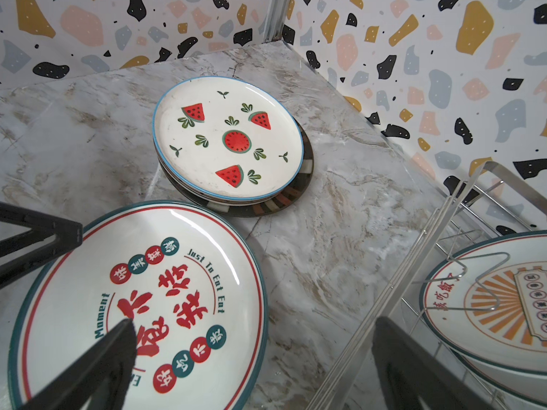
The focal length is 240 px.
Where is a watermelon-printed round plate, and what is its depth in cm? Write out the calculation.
Position in the image: (226, 132)
Edges: (157, 103), (295, 176)
Apparent span = √((295 - 157)² + (176 - 103)²) = 156 px
Actual span ≈ 20.2 cm
Depth = focal length · actual span / apparent span = 240 · 20.2 / 156 = 31.1 cm
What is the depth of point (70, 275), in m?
0.209
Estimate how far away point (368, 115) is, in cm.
52.2
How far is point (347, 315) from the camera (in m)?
0.279
